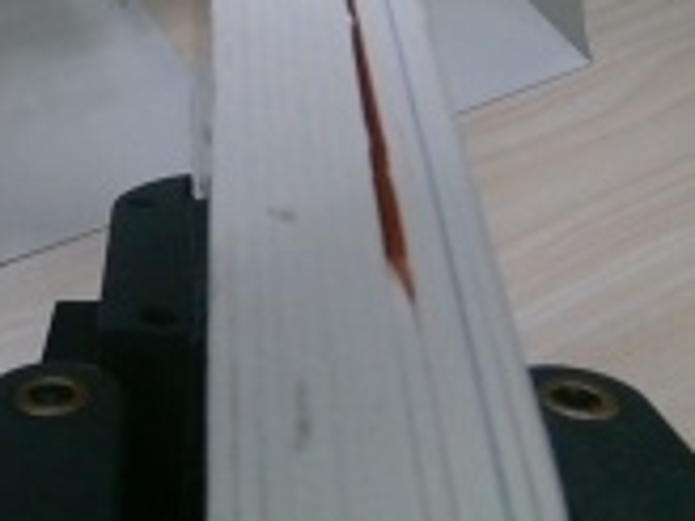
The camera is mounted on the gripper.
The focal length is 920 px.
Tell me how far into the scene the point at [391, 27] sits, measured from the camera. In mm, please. ~94 millimeters
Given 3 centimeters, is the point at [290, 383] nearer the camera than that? no
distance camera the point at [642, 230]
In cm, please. ~30.3 centimeters
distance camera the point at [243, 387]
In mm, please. ~65 millimeters
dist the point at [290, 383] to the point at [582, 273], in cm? ~23.5 centimeters
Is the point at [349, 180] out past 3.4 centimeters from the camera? yes
